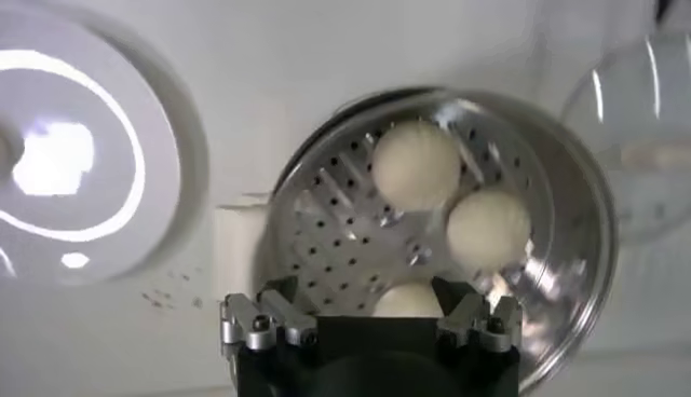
What depth would a depth sensor at the camera report for the tray at (x=335, y=211)? Measure in centimetres. 33.3
What's the depth to the spot at (x=355, y=348)? Measure in centimetres. 14.6
Which lies at the greater depth: the spot at (x=171, y=341) or the spot at (x=357, y=133)? spot at (x=171, y=341)
Depth estimate for the spot at (x=83, y=241), please. Measure in centimetres. 46.0
Say whether the spot at (x=157, y=350) sits closer to the lens than the spot at (x=557, y=348) does. no
What's the camera's distance to the spot at (x=492, y=156)? Measure in centimetres. 33.2
